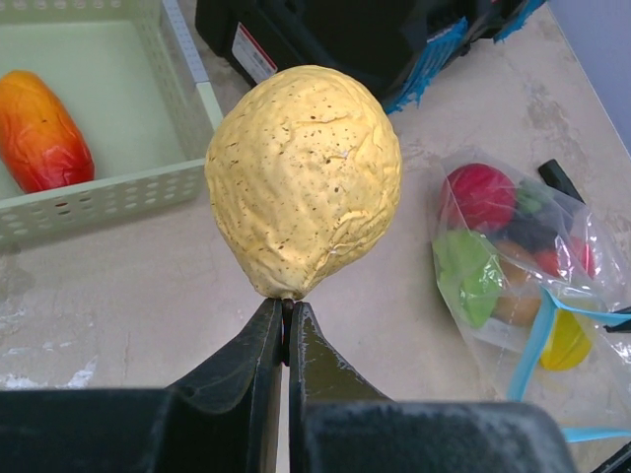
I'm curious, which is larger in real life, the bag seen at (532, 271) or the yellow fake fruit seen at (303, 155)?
bag
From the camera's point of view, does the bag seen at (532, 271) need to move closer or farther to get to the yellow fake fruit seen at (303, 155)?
closer
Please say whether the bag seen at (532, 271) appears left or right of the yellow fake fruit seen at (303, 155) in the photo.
right
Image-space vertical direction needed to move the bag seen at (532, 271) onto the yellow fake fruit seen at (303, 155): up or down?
up
